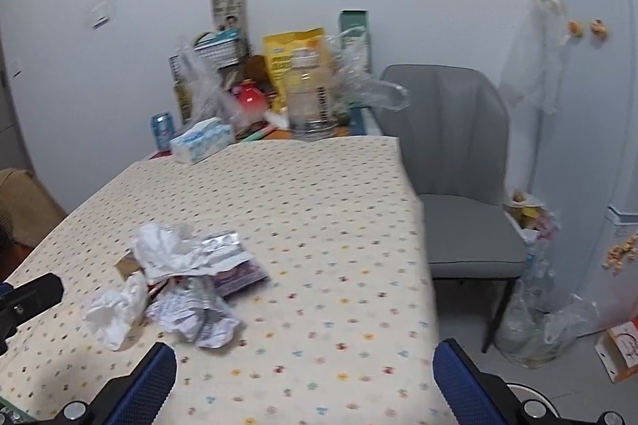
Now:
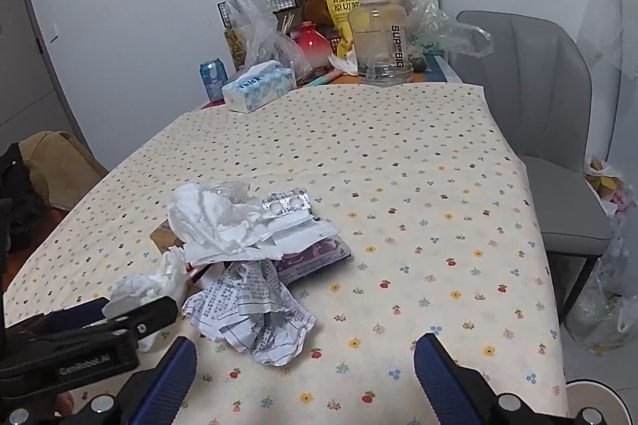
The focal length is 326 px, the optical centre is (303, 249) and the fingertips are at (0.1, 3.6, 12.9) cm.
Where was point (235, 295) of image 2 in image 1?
[185, 300]
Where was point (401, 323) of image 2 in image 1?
[302, 320]
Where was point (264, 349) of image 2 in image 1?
[205, 338]
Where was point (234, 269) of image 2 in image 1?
[183, 283]
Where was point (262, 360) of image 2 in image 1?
[203, 345]
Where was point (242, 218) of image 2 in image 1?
[188, 250]
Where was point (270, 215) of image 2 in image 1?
[208, 249]
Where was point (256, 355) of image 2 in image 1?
[199, 343]
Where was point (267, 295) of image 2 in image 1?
[207, 299]
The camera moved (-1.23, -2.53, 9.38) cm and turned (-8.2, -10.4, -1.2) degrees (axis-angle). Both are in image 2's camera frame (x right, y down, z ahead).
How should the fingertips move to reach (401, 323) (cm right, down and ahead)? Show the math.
In image 1: (302, 320)
Lens distortion: small
With the camera's turn undone = (302, 320) rotated by (8.2, 10.4, 1.2) degrees = (360, 273)
Disparity in y = 273 − 323 = -50 px
Pixels from centre = 273 − 249 = 24 px
Depth = (focal length × move down − pixels from centre × move ahead) / disparity = (326 × (-2.53) − 24 × 9.38) / (-50) = (-824.78 − 225.12) / (-50) = -1049.9 / (-50) = 21.0 cm
Right of the camera ≈ 6.6 cm
Down from the camera ≈ 5.0 cm
From the fingertips = (right, down, depth) − fingertips = (6.6, 5.0, 21.0) − (0.1, 3.6, 12.9) = (6.5, 1.4, 8.1) cm
Would closing now pinch that exact spot? no
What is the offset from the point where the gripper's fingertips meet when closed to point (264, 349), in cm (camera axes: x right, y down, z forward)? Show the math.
In image 1: (205, 338)
Lens distortion: small
With the camera's turn undone = (205, 338) rotated by (8.2, 10.4, 1.2) degrees = (267, 286)
Disparity in y = 286 − 349 = -63 px
Pixels from centre = 286 − 249 = 37 px
Depth = (focal length × move down − pixels from centre × move ahead) / disparity = (326 × (-2.53) − 37 × 9.38) / (-63) = (-824.78 − 347.06) / (-63) = -1171.84 / (-63) = 18.6 cm
Right of the camera ≈ -2.3 cm
Down from the camera ≈ 5.9 cm
From the fingertips = (right, down, depth) − fingertips = (-2.3, 5.9, 18.6) − (0.1, 3.6, 12.9) = (-2.4, 2.3, 5.7) cm
Would closing now pinch that exact spot? no
